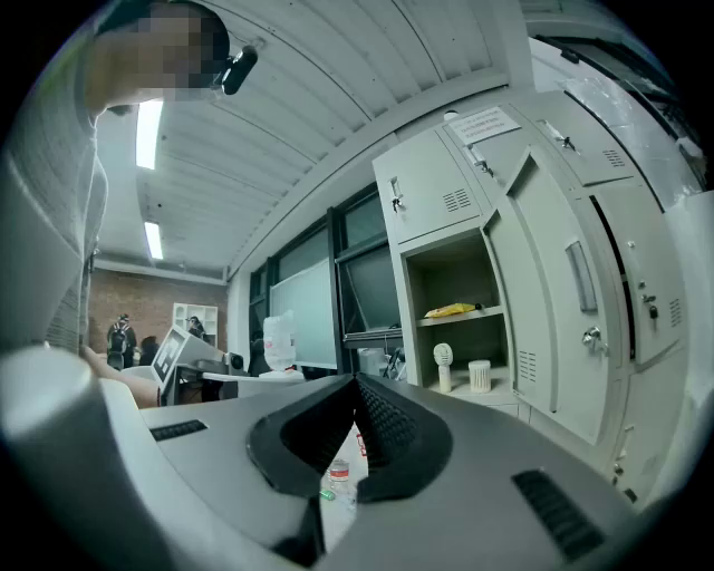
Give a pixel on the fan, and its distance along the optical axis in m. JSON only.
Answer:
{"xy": [445, 365], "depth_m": 0.401}

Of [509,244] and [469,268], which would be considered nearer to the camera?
[509,244]

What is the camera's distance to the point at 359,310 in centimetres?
164.4

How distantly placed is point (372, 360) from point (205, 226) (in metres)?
3.182

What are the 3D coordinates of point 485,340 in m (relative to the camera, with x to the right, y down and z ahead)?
(0.581, 0.233, 0.637)

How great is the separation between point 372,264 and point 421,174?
1.132 m

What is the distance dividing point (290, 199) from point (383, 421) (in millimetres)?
2425

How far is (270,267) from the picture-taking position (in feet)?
9.532

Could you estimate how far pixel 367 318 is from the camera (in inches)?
62.47

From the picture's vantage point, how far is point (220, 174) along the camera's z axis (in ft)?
4.572

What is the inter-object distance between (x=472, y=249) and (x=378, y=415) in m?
0.697

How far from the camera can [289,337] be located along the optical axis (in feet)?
4.367

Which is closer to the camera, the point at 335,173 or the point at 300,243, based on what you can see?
the point at 335,173

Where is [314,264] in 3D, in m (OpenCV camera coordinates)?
(-0.559, -0.316, 2.130)

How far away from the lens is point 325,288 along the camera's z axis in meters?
1.940

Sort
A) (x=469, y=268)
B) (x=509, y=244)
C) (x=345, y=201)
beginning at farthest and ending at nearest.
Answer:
(x=345, y=201) > (x=469, y=268) > (x=509, y=244)

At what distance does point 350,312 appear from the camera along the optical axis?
5.491ft

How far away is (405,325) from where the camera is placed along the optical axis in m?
0.473
